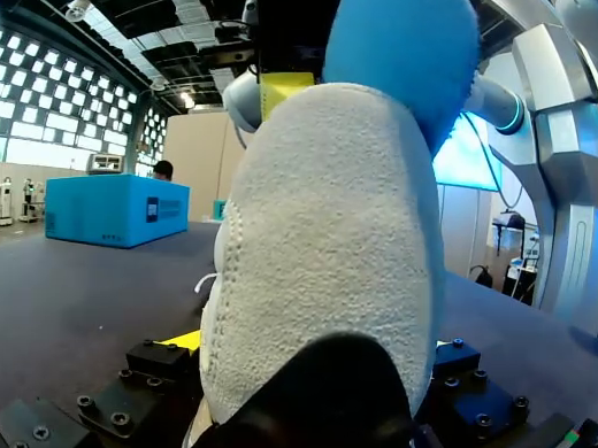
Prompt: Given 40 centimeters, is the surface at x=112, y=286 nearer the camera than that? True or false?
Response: True

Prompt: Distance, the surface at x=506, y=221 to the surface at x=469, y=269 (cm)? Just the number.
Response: 73.6

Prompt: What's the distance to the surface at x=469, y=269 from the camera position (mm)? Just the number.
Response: 2269

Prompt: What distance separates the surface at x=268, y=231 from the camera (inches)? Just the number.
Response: 2.5

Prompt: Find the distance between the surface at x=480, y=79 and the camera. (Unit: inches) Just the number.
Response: 14.0

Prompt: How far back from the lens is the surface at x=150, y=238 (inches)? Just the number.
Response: 18.4

